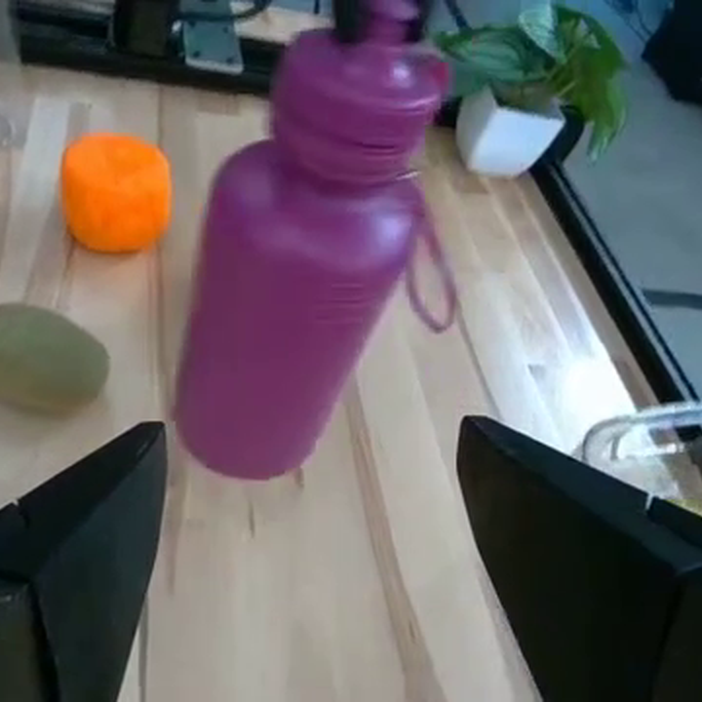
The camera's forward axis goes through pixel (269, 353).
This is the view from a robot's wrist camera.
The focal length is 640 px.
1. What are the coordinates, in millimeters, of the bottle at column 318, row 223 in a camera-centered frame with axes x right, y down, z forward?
(16, -37, 193)
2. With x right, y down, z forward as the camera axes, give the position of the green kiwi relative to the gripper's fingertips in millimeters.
(-122, -11, 202)
